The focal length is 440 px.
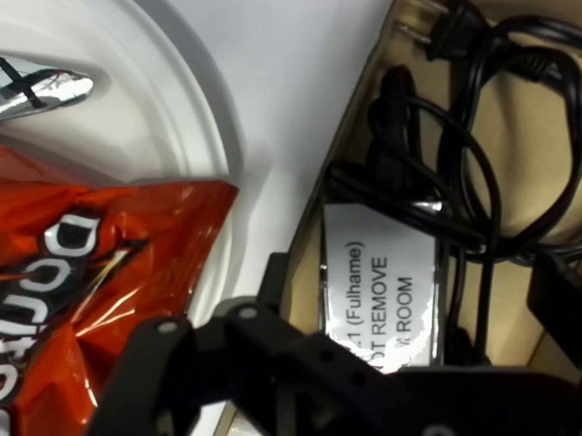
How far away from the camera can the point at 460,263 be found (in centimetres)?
17.2

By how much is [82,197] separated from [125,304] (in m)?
0.047

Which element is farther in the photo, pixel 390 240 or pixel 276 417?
pixel 390 240

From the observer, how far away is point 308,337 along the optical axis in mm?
97

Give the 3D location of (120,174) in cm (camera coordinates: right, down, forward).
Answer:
(-7.6, -2.0, 20.6)

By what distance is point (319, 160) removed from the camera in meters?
0.201

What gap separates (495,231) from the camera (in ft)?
0.565

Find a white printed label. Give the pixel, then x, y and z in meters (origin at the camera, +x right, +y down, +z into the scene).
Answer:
(381,272), at (0.034, 0.020, 0.162)

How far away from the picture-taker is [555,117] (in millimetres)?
189

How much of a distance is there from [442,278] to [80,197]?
143 millimetres

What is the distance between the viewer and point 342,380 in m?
0.083

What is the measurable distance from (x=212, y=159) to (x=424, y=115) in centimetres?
9.1

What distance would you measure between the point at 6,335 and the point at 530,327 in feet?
0.698

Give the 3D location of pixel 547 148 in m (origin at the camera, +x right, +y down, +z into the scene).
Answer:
(0.115, -0.032, 0.191)

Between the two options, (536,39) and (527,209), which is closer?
(536,39)

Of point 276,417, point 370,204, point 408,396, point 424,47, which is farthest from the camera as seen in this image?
point 424,47

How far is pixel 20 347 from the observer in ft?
0.517

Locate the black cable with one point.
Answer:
[509,247]

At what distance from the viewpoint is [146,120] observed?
20.0cm
